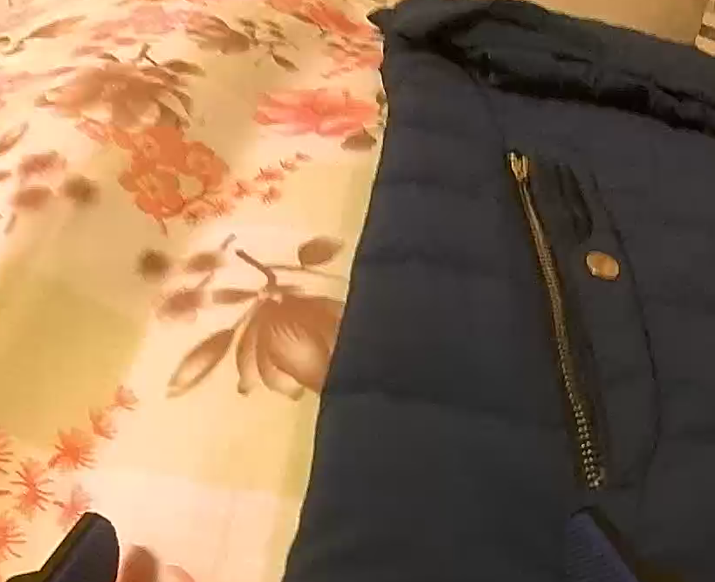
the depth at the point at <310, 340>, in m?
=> about 0.170 meters
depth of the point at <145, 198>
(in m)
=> about 0.207 meters
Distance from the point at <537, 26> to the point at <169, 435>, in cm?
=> about 34.1 centimeters
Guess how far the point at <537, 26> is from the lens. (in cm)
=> about 32.6 centimeters
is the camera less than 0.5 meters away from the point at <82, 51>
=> yes
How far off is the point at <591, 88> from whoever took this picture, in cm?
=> about 29.9 centimeters
